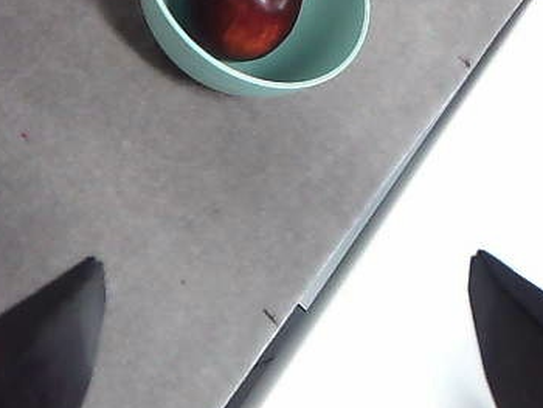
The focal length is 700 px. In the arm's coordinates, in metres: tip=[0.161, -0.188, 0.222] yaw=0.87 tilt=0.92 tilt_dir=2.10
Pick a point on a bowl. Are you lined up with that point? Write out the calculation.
Bowl: pixel (328, 50)
Spot straight below the gripper: (92, 394)
Error right in the picture ≈ 0.093 m
Error up in the picture ≈ 0.167 m
Picture right, in the arm's axes = (cos(yaw), sin(yaw)) = (cos(0.87), sin(0.87)) = (0.645, 0.764)
Picture up, in the arm's axes = (-sin(yaw), cos(yaw)) = (-0.764, 0.645)
Move = error right × picture right + error up × picture up = 0.093 × (0.645, 0.764) + 0.167 × (-0.764, 0.645) = (-0.068, 0.179) m
New position = tip + move = (0.161, -0.188) + (-0.068, 0.179) = (0.093, -0.009) m
Length of the move = √((-0.068)² + 0.179²) = 0.191 m
Lined up (within 0.02 m)? 0.191 ≥ 0.02, so no
